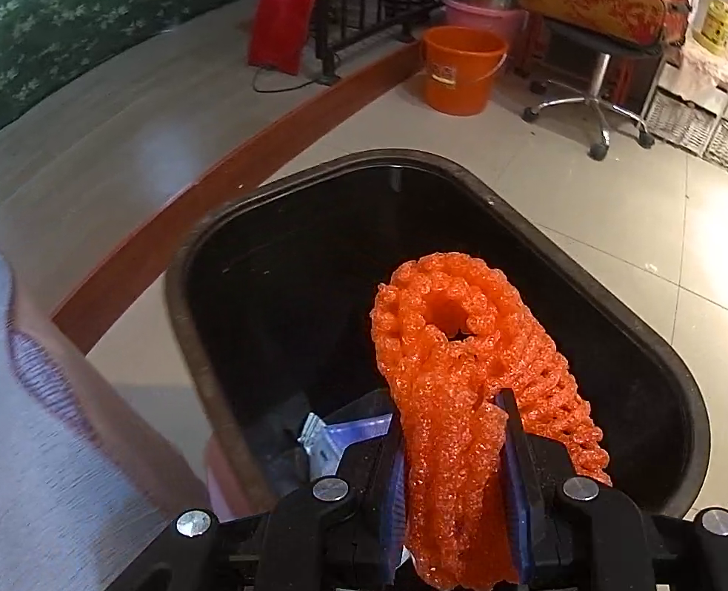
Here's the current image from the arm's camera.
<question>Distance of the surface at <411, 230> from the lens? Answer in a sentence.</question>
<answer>Along the camera's viewing axis, the surface at <411, 230> is 33.3 cm out.</answer>
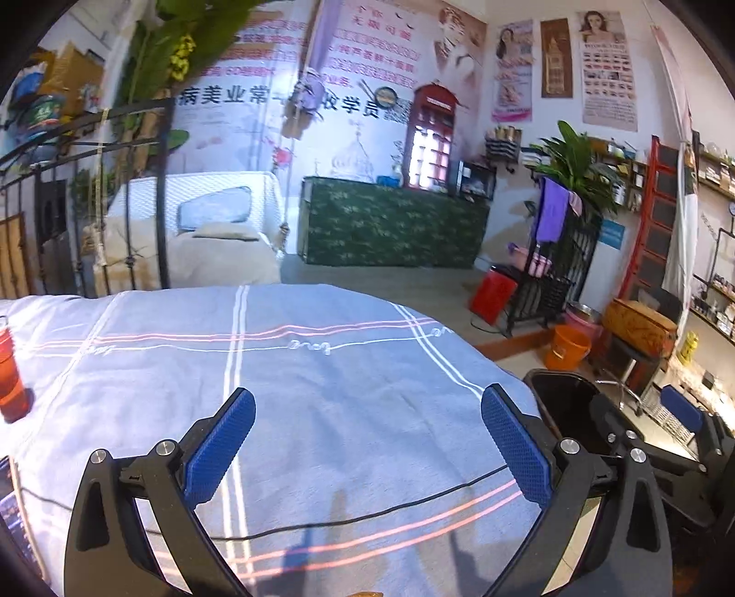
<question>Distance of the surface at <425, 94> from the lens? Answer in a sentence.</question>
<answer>Along the camera's viewing axis, the surface at <425, 94> is 220.8 cm out.</answer>
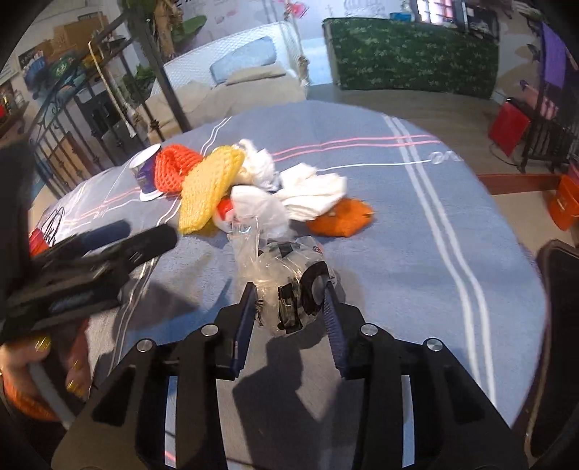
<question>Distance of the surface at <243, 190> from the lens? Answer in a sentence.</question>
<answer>Along the camera's viewing axis, the surface at <243, 190> is 16.6 cm out.</answer>
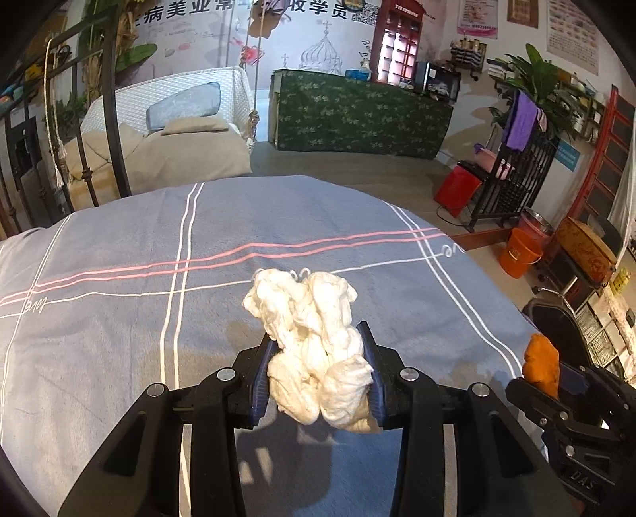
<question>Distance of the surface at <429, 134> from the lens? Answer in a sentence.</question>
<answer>Along the camera's viewing axis, the surface at <429, 134> is 216.8 cm out.</answer>
